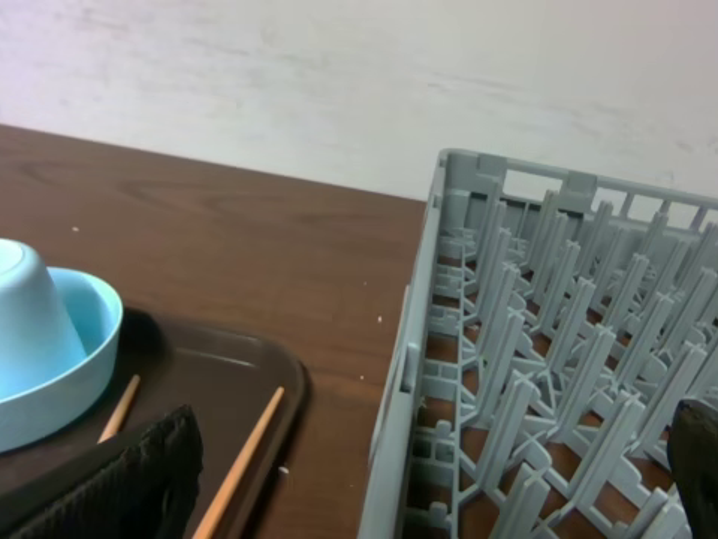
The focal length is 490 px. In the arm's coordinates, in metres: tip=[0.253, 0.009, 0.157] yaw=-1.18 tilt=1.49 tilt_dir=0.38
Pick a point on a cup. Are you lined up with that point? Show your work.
Cup: at (14, 337)
Going straight down, the gripper lands: below the picture
Error right in the picture ≈ -0.189 m
Error up in the picture ≈ 0.121 m
Picture right, in the arm's axes = (cos(yaw), sin(yaw)) = (cos(-1.18), sin(-1.18)) = (0.381, -0.925)
Picture up, in the arm's axes = (-sin(yaw), cos(yaw)) = (0.925, 0.381)
Move = error right × picture right + error up × picture up = -0.189 × (0.381, -0.925) + 0.121 × (0.925, 0.381) = (0.040, 0.221) m
Target = tip + move = (0.253, 0.009) + (0.040, 0.221) = (0.293, 0.230) m
Distance to move = √(0.040² + 0.221²) = 0.225 m
Lined up (within 0.02 m)? 0.225 ≥ 0.02, so no
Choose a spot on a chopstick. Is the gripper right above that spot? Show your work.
Chopstick: at (213, 514)
Going straight down, the gripper lands: below the picture
Error right in the picture ≈ -0.082 m
Error up in the picture ≈ 0.079 m
Picture right, in the arm's axes = (cos(yaw), sin(yaw)) = (cos(-1.18), sin(-1.18)) = (0.381, -0.925)
Picture up, in the arm's axes = (-sin(yaw), cos(yaw)) = (0.925, 0.381)
Move = error right × picture right + error up × picture up = -0.082 × (0.381, -0.925) + 0.079 × (0.925, 0.381) = (0.042, 0.106) m
Target = tip + move = (0.253, 0.009) + (0.042, 0.106) = (0.295, 0.115) m
Distance to move = √(0.042² + 0.106²) = 0.114 m
Lined up (within 0.02 m)? 0.114 ≥ 0.02, so no
